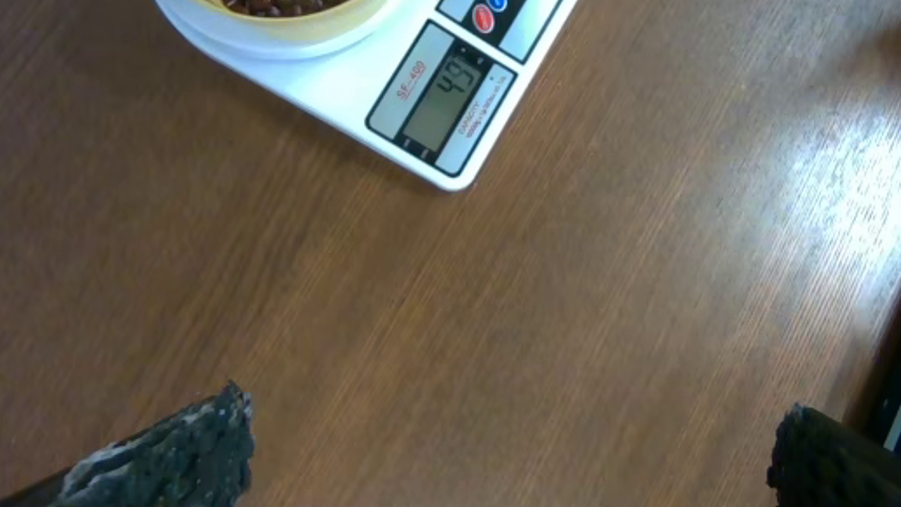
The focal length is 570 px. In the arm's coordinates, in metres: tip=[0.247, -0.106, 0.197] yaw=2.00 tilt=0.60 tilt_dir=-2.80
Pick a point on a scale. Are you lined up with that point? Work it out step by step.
Scale: pixel (419, 91)
Where the gripper would land, going straight down: (496, 352)
Error right in the image ≈ -0.042 m
Error up in the image ≈ 0.136 m
Image right, in the arm's axes = (cos(yaw), sin(yaw)) = (cos(2.00), sin(2.00)) = (-0.416, 0.909)
Image up, in the arm's axes = (-sin(yaw), cos(yaw)) = (-0.909, -0.416)
Move = error right * image right + error up * image up = -0.042 * (-0.416, 0.909) + 0.136 * (-0.909, -0.416) = (-0.106, -0.095) m
Goal = tip + move = (0.247, -0.106) + (-0.106, -0.095) = (0.141, -0.201) m
Length of the move = sqrt((-0.106)^2 + (-0.095)^2) = 0.142 m
Lined up (within 0.02 m)? 0.142 >= 0.02, so no
